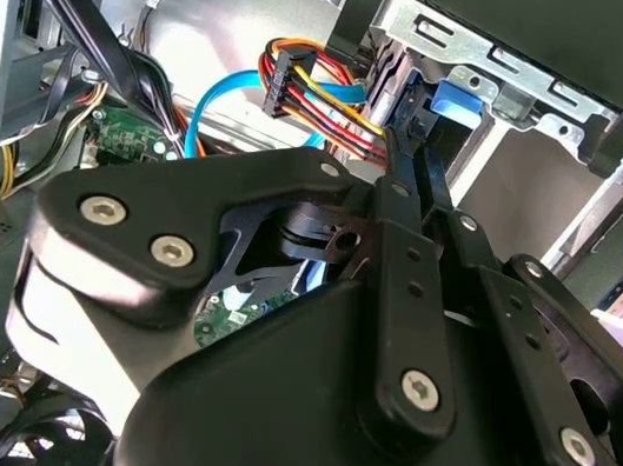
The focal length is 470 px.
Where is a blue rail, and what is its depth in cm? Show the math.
Pixel: (455, 104)
Endpoints: (435, 94), (481, 117)
Span in the image = √((481 - 435)² + (117 - 94)²) = 51 px
Physical span ≈ 1.7 cm
Distance from the camera = focal length · physical span / span in the image = 470 · 1.7 / 51 = 15.7 cm
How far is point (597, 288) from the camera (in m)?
0.169
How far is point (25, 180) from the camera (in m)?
0.312
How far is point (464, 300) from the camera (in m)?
0.102
